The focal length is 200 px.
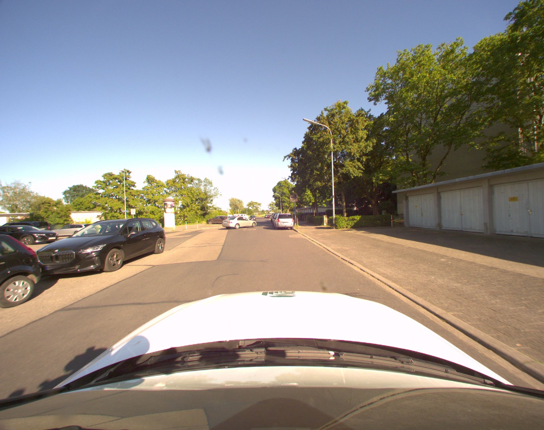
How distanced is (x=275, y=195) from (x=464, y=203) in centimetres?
6794

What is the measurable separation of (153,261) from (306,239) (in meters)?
7.08

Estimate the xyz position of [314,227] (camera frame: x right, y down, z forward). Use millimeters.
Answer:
(3355, 1207, 17541)

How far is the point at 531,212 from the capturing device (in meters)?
8.19

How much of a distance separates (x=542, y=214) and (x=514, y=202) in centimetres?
100

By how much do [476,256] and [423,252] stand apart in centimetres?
121

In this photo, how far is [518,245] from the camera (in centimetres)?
668

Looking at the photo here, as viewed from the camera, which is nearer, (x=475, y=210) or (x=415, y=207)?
(x=475, y=210)

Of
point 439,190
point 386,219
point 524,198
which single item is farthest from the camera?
point 386,219

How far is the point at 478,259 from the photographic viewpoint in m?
5.28

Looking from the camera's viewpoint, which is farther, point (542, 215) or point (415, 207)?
point (415, 207)

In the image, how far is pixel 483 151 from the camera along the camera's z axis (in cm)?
2025

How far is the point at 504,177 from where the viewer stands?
8958 millimetres

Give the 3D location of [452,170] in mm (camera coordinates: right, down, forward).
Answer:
(19367, -4667, 22357)

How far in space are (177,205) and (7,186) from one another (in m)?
56.5

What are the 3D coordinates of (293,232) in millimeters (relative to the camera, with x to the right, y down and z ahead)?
(1326, 1348, 14833)

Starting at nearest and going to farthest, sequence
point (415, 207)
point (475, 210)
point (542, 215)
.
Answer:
point (542, 215) < point (475, 210) < point (415, 207)

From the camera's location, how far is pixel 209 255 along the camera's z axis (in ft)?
24.2

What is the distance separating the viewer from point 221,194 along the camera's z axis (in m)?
46.4

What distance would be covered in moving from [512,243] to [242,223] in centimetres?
2045

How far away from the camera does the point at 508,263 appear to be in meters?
4.86

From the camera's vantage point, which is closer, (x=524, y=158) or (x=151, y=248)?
(x=151, y=248)

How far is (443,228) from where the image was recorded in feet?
38.2
